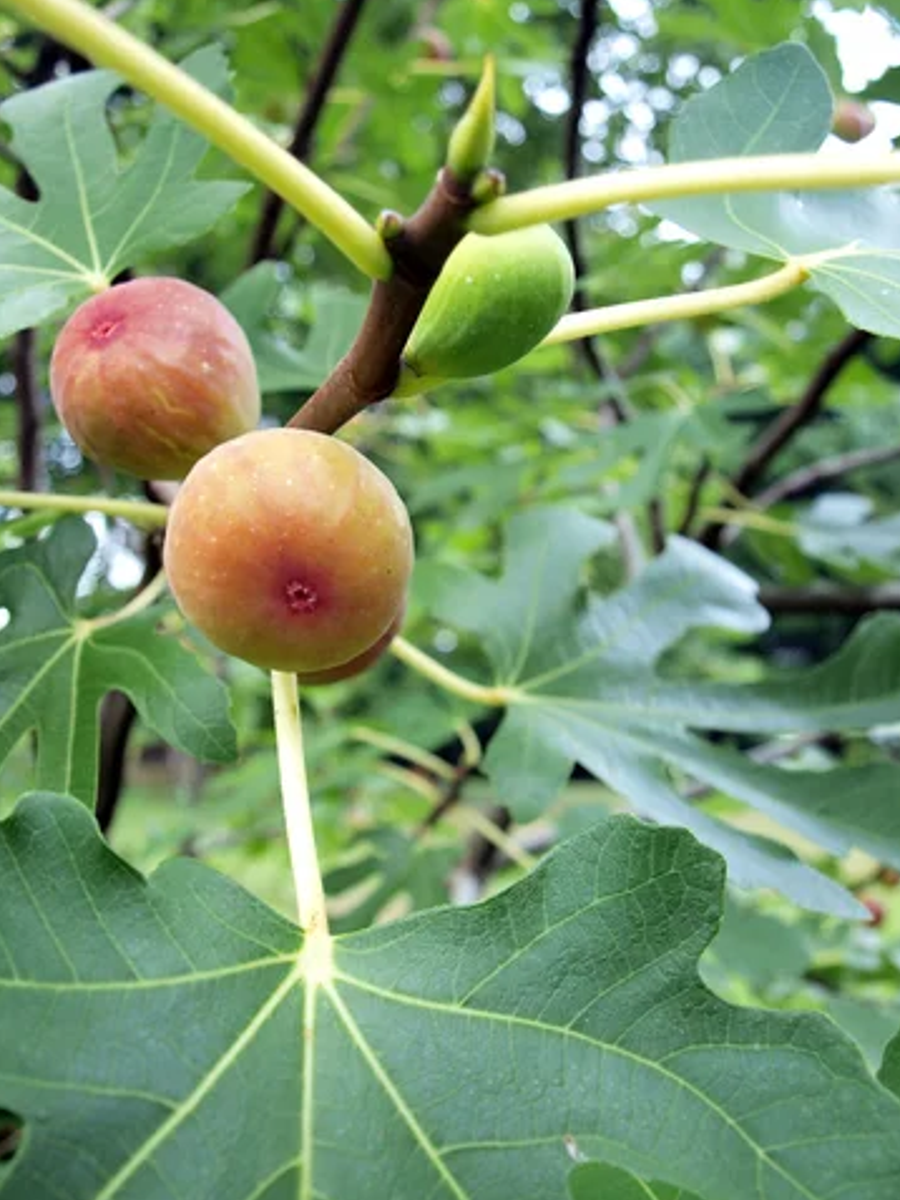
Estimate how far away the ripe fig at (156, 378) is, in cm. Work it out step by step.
Edge pixels: (50, 378), (258, 378)
Real size: about 3.9 cm
Apparent size = 258 - 50 = 208 px
Focal length: about 1150 px
Distance = focal length * real size / apparent size = 1150 * 3.9 / 208 = 21.6 cm
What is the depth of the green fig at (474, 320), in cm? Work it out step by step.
Edge pixels: (555, 231), (397, 395)
Real size: about 3.2 cm
Apparent size = sqrt((555 - 397)^2 + (395 - 231)^2) = 228 px
Distance = focal length * real size / apparent size = 1150 * 3.2 / 228 = 16.1 cm
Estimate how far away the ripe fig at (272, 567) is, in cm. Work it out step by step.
Edge pixels: (163, 551), (413, 551)
Real size: about 4.0 cm
Apparent size = 413 - 163 = 250 px
Distance = focal length * real size / apparent size = 1150 * 4.0 / 250 = 18.4 cm
